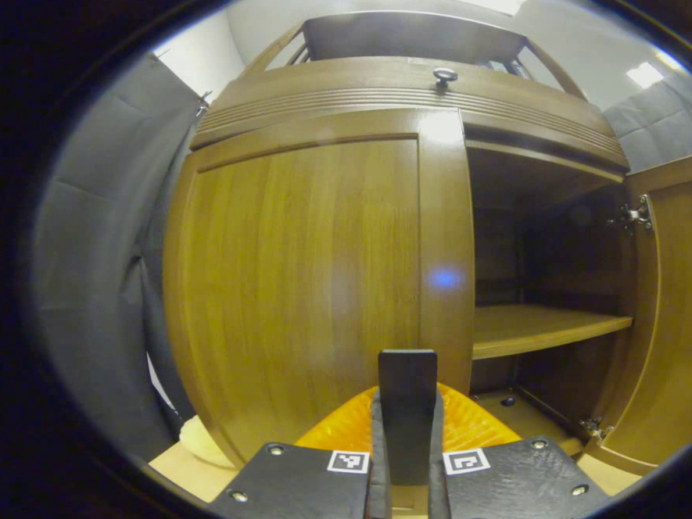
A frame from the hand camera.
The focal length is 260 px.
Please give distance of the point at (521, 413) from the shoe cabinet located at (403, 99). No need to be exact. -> Around 69 cm.
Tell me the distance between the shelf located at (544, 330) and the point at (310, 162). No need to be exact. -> Around 33 cm.
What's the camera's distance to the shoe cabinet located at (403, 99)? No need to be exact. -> Around 21 cm.
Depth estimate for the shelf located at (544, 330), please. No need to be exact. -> Around 22 cm.
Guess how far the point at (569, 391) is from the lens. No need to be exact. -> Around 27 cm.
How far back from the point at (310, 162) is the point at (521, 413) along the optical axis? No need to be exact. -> Around 17 cm.
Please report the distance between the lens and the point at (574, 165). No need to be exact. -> Around 19 cm.
